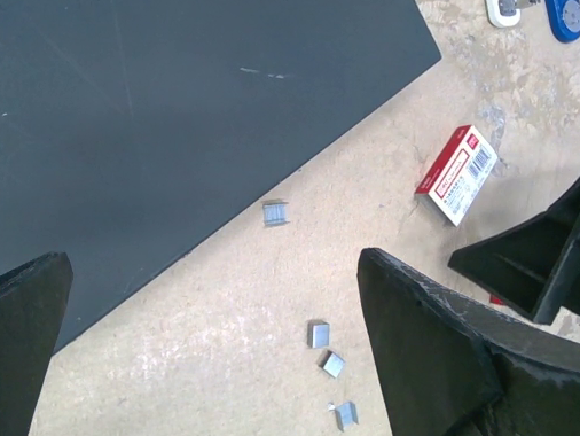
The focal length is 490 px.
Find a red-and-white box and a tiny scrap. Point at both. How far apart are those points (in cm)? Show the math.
Red-and-white box: pixel (456, 176), depth ≈ 35.7 cm
Tiny scrap: pixel (274, 208), depth ≈ 31.0 cm
Difference in the image plane ≈ 13.7 cm
Depth difference = 35.7 - 31.0 = 4.7 cm
Distance = √(difference in the image plane² + depth difference²) = √(13.7² + 4.7²) = 14.5 cm
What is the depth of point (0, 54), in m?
0.210
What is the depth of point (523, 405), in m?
0.064
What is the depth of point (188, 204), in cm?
24.1
